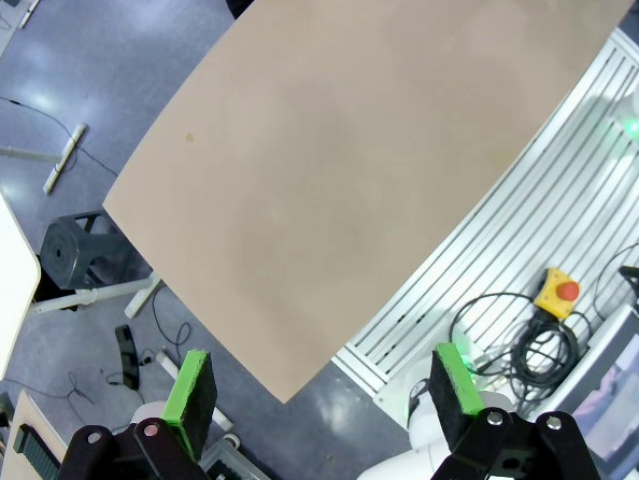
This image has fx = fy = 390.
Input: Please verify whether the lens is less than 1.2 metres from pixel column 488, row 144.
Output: yes
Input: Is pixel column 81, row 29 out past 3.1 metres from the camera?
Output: no
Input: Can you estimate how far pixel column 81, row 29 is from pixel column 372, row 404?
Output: About 2.76 metres apart.
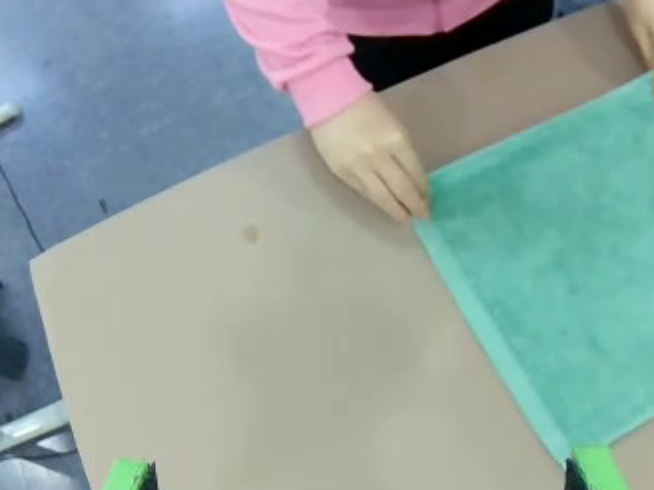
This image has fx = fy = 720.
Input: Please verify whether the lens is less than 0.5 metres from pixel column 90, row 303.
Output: no
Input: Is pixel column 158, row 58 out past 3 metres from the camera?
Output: no
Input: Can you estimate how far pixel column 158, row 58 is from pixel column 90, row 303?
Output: About 1.49 metres apart.
